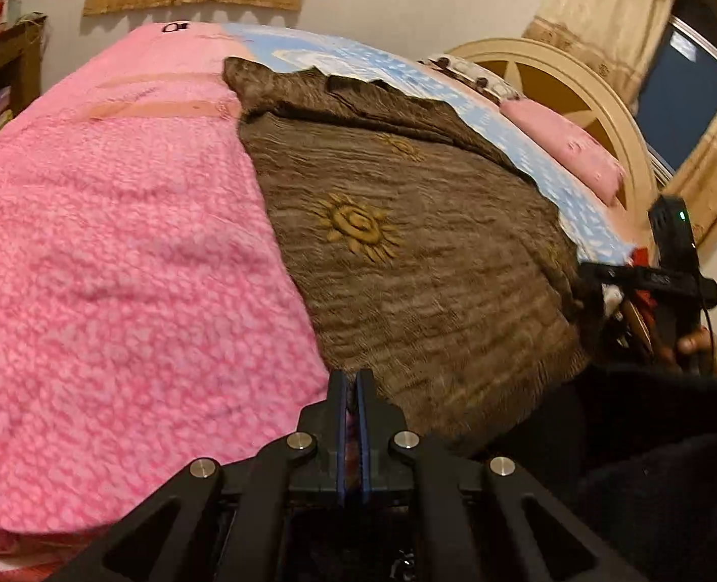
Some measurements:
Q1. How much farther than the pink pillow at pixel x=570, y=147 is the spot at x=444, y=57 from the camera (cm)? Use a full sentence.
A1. Compared with the pink pillow at pixel x=570, y=147, the spot at x=444, y=57 is farther from the lens by 48.0 centimetres.

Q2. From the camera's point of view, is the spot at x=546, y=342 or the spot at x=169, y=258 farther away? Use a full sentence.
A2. For the spot at x=169, y=258 versus the spot at x=546, y=342, the deeper object is the spot at x=546, y=342.

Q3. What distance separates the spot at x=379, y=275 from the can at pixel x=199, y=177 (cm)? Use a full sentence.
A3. I can't find the can in this picture.

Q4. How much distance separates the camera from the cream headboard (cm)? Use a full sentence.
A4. Relative to the camera, the cream headboard sits at a depth of 112.3 centimetres.

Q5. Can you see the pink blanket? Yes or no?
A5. yes

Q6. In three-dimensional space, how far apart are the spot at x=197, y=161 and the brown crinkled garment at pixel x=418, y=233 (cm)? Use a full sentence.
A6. The Euclidean distance from the spot at x=197, y=161 to the brown crinkled garment at pixel x=418, y=233 measures 14.6 centimetres.

